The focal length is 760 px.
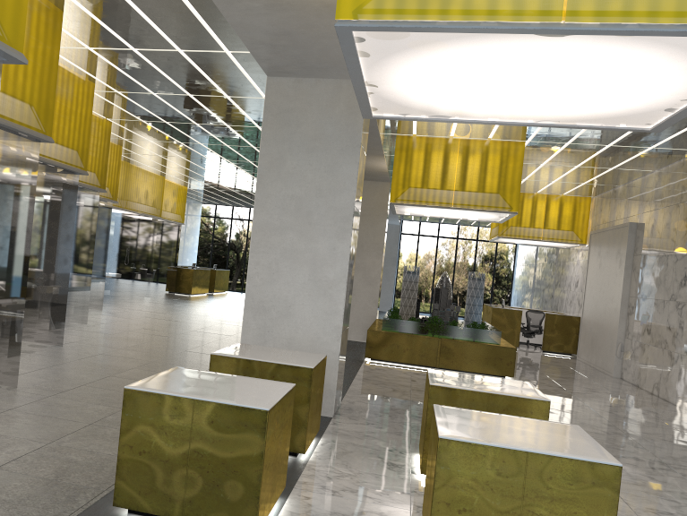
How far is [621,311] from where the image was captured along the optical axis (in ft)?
79.8

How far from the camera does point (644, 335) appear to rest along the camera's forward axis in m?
22.5

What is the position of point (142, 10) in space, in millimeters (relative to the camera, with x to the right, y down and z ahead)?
(-2948, -3695, 11072)

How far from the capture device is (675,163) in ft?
70.3

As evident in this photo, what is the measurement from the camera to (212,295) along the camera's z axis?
1766 inches

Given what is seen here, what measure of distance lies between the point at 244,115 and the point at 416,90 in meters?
11.8

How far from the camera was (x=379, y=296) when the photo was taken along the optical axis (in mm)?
26475

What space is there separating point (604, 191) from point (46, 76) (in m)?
21.8

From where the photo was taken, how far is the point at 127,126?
21.9m

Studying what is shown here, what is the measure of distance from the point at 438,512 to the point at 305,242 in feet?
22.2

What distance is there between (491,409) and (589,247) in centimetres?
2147

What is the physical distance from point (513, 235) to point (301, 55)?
68.1ft

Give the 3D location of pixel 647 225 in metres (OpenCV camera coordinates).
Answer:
(8.22, -0.90, 23.34)

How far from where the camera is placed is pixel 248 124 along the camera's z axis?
2006 centimetres

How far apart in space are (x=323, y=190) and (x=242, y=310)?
22.9 metres

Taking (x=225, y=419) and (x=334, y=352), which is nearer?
(x=225, y=419)

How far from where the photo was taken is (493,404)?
9092 mm

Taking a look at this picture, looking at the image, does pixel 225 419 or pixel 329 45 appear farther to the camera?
pixel 329 45

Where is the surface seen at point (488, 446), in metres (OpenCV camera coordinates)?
(1.07, 1.44, 6.14)

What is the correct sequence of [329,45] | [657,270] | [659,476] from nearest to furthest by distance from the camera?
[329,45], [659,476], [657,270]

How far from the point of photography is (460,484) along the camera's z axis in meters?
6.15

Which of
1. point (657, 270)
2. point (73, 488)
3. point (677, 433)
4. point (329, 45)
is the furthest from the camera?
point (657, 270)
